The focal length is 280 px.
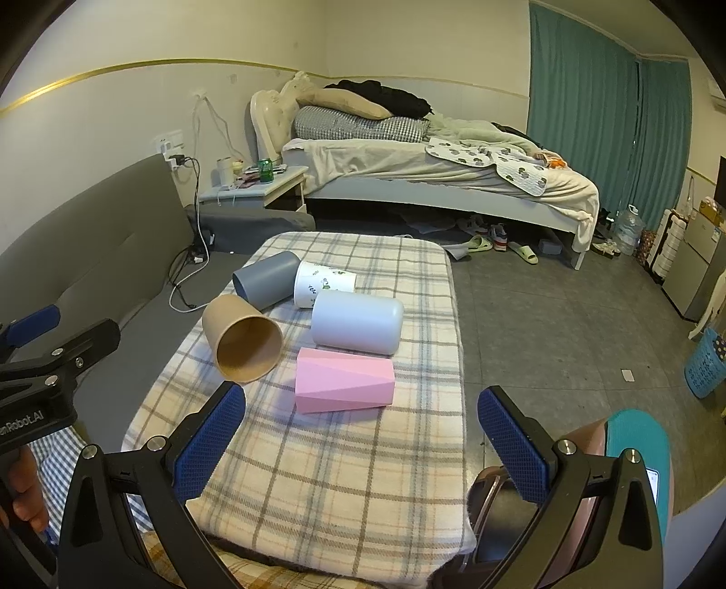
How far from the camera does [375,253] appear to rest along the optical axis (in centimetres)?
54.8

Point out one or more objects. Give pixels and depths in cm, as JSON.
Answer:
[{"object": "pink faceted cup", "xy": [344, 379], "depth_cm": 25.7}]

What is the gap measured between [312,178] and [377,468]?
1569mm

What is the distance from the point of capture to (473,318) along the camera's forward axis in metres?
1.138

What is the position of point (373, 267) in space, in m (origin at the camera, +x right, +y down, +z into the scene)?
(0.020, -0.067, 0.505)

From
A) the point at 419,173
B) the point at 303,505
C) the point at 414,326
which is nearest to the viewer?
the point at 303,505

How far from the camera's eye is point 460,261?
4.875 feet

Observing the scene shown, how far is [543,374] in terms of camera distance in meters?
0.885

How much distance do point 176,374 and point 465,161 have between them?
1527 millimetres

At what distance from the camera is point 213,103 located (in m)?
0.975

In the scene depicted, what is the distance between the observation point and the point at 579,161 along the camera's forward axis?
2.141 meters

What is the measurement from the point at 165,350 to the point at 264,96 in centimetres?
151.5

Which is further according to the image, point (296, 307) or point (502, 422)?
point (296, 307)

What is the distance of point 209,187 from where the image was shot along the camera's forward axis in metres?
1.159

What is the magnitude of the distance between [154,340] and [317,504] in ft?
2.243

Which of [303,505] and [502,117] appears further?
[502,117]

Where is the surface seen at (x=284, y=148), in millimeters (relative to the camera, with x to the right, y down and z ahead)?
(-465, -930, 1438)

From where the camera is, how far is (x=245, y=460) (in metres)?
0.235
